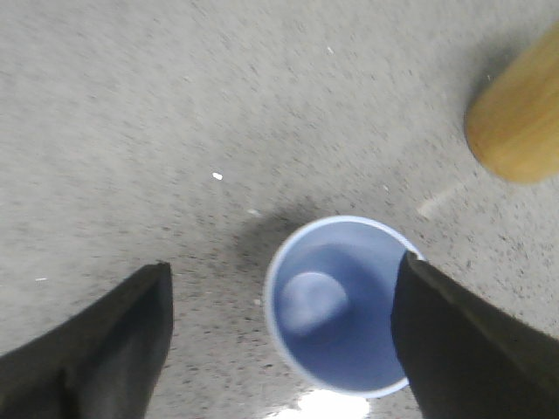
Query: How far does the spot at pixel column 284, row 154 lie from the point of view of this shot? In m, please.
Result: 0.316 m
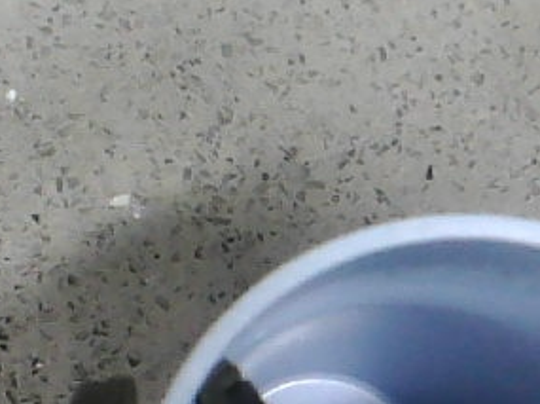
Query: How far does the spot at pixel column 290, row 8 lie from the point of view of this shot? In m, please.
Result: 0.231 m
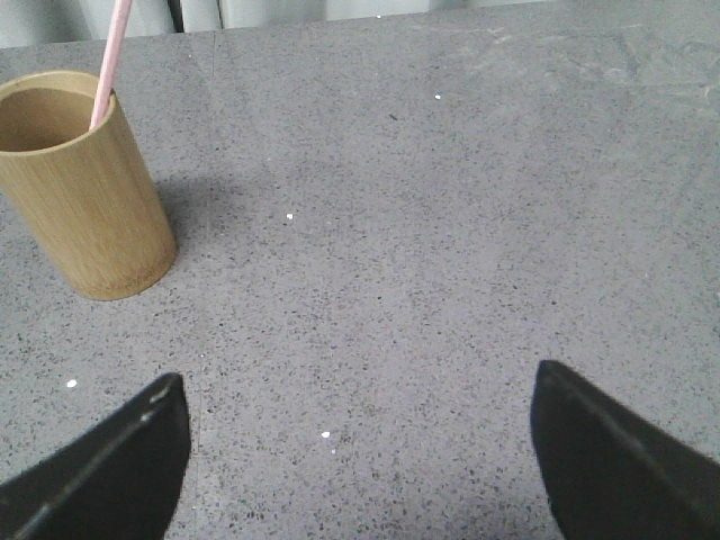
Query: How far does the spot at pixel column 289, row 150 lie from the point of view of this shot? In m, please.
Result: 0.488 m
